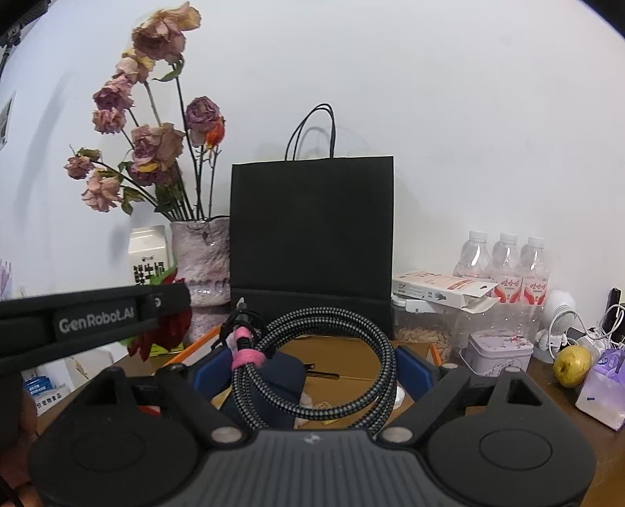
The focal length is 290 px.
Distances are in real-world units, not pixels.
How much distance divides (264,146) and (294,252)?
0.24 m

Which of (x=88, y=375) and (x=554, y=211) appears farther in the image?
(x=88, y=375)

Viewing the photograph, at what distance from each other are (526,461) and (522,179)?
55.3 cm

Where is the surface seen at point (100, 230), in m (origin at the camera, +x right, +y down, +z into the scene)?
(-0.605, -0.147, 0.654)

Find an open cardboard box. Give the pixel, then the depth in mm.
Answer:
(344,351), 418 mm

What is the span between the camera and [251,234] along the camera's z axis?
0.44 metres

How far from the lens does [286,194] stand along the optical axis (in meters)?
0.41

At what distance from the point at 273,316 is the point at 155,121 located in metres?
0.54

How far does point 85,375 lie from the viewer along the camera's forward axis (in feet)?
2.77

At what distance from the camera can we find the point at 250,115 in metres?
0.49

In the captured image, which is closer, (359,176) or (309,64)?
(359,176)

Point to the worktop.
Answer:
(602, 443)

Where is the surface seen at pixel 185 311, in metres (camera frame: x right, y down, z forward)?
(-0.078, 0.018, 0.166)

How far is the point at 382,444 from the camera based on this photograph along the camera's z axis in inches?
2.13

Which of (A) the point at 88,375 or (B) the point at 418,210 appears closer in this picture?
(B) the point at 418,210

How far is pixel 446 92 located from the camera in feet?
1.32

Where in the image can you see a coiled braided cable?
(313, 363)

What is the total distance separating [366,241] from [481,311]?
0.19 metres

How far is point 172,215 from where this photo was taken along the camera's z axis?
470 millimetres

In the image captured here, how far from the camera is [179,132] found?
0.35 meters
